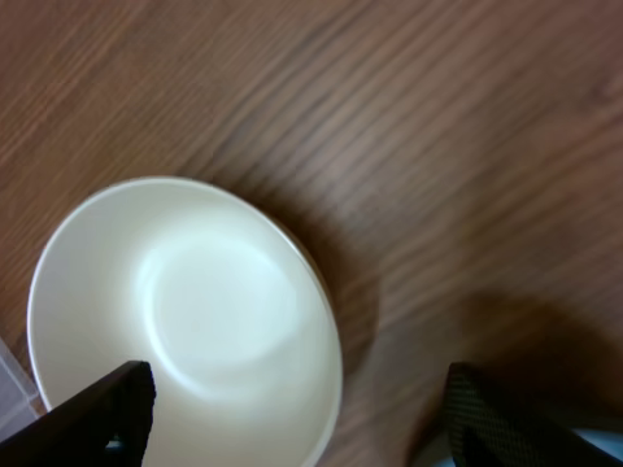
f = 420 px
Operator: Taking 50 centimetres as the threshold, is the surface at (377,147) beyond it from the camera? Answer yes or no.
Robot: No
Operator: depth of the surface at (160,110)
Report lengths in centimeters. Just the number.
Robot: 25.6
Operator: For this image, is the camera closer to the surface at (171,410) or not, when compared with the surface at (177,196)? Answer yes or no.
Robot: No
Operator: The surface at (562,350) — depth, in centimeters? Just the number.
Robot: 22.5
Operator: Need depth of the surface at (557,223) from the camera. Report lengths in centimeters. Just the number.
Robot: 21.8
Operator: Give me the range from the camera to the surface at (423,193). Report lengths in centimeters. Just the number.
Robot: 23.0
Operator: dist the surface at (171,410) to the surface at (177,196), in centimeters? Just the number.
Robot: 13.8
